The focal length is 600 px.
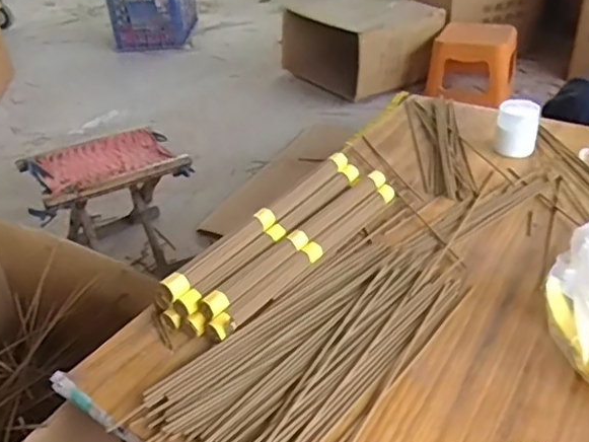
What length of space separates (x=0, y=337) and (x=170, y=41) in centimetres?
189.8

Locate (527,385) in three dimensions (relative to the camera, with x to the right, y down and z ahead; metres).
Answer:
(0.206, 0.146, 0.536)

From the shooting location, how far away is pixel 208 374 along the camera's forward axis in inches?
21.75

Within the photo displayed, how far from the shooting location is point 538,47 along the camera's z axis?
92.72 inches

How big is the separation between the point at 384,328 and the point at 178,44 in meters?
2.242

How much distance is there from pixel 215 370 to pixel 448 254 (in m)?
0.294

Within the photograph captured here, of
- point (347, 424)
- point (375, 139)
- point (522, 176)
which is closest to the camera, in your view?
point (347, 424)

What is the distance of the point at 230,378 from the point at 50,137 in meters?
1.628

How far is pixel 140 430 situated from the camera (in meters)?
0.514

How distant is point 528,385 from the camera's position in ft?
1.759

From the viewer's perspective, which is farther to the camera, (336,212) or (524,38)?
(524,38)

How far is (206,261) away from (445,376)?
0.856 ft

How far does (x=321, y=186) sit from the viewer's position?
0.753 meters

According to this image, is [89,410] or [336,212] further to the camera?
[336,212]

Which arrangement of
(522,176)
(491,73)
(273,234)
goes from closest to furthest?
(273,234) < (522,176) < (491,73)

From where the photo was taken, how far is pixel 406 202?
775 millimetres

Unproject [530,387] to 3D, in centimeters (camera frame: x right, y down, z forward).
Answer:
(20.8, 14.7, 53.5)

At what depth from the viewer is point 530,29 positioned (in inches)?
91.66

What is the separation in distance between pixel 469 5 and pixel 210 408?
1981mm

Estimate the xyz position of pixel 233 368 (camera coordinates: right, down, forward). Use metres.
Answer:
(-0.056, 0.137, 0.557)

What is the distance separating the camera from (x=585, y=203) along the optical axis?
29.75 inches

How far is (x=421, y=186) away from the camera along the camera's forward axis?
0.809 metres
